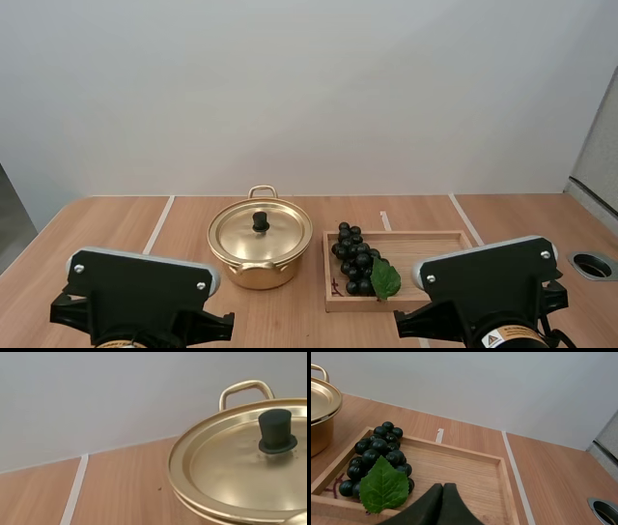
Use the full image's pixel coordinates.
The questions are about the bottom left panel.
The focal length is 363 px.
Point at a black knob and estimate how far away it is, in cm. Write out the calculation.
Position in the image: (275, 431)
Endpoints: (277, 408), (278, 453)
Apparent size = sqrt((278 - 277)**2 + (453 - 408)**2) = 45 px
Real size ~ 3.2 cm
Depth = focal length * real size / apparent size = 363 * 3.2 / 45 = 25.8 cm
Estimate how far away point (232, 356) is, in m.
0.434
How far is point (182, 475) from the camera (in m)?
0.272
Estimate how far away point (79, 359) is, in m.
0.437
